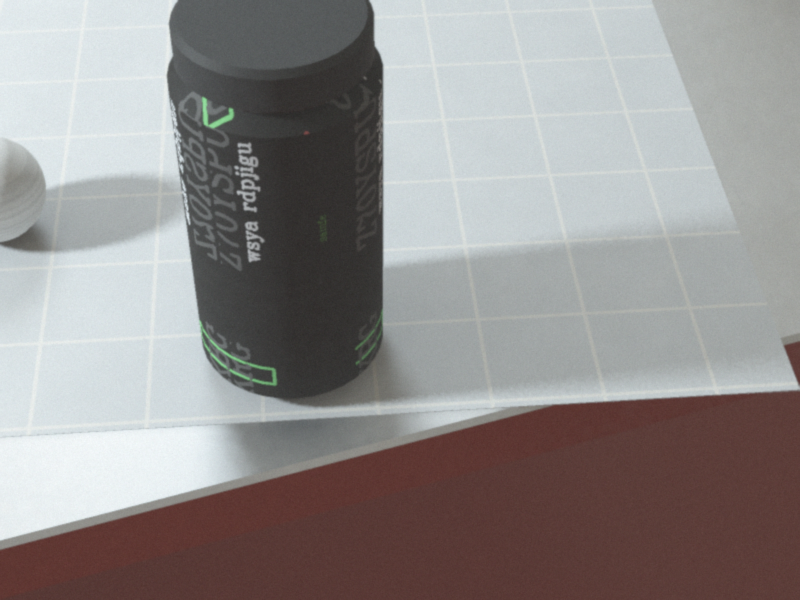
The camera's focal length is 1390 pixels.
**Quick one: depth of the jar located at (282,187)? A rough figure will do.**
around 401 mm

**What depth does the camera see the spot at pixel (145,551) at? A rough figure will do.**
around 459 mm

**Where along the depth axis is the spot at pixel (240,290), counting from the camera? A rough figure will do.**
around 435 mm

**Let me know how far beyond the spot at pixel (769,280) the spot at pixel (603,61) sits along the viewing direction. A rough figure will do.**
around 97 mm

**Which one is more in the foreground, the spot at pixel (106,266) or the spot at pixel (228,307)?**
the spot at pixel (228,307)

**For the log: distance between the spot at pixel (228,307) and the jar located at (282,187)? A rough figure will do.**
around 59 mm

